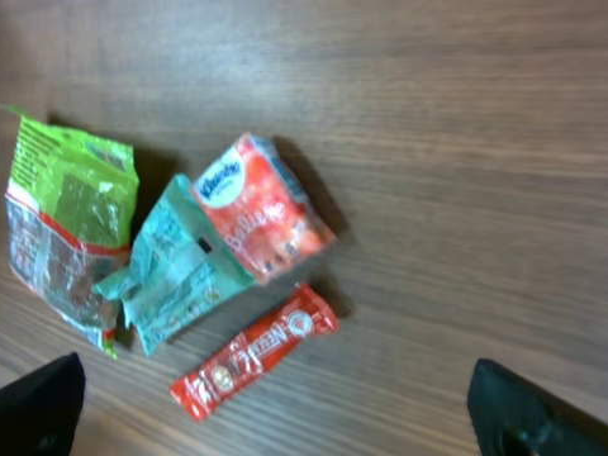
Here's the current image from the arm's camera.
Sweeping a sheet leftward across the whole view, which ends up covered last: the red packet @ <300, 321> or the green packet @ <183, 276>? The green packet.
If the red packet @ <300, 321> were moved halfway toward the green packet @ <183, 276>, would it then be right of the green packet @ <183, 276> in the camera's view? Yes.
